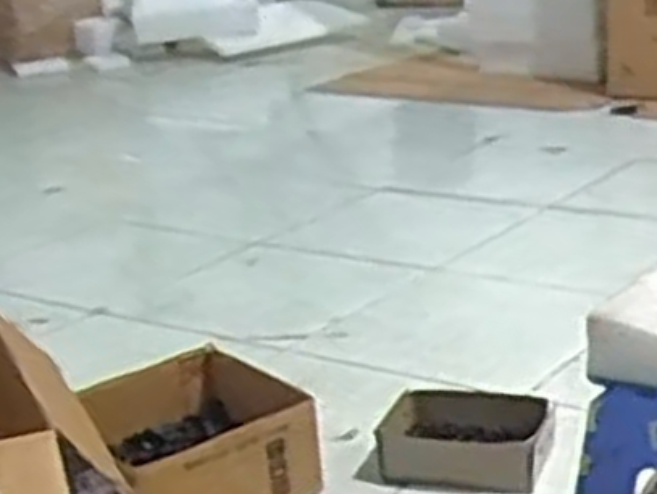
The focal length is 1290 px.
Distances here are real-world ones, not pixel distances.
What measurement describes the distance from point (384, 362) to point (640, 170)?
1.11m

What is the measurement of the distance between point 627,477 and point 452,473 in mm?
410

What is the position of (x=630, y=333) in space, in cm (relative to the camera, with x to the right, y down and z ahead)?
(24.7, 7.0, 104.3)

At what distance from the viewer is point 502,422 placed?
1.49 meters

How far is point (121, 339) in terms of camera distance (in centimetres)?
202.6

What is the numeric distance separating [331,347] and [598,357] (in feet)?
2.74

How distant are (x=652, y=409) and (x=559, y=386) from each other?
64.2cm

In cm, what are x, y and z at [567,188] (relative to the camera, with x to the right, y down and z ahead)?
(48.9, -12.1, 263.2)

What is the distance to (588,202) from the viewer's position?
2.52m

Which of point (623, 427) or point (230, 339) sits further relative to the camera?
point (230, 339)

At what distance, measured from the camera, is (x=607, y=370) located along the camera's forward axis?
1.07 m

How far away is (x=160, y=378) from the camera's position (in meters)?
1.51

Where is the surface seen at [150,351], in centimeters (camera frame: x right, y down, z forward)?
(-27.6, 16.3, 202.8)

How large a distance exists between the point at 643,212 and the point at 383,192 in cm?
58.5

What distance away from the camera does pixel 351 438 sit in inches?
62.01

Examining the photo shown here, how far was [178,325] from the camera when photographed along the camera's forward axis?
206.2 cm

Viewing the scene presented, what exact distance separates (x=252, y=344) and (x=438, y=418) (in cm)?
47.9

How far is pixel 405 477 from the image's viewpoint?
1455 mm

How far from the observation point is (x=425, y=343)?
1.91 m

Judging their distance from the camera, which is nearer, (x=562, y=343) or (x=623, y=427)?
(x=623, y=427)
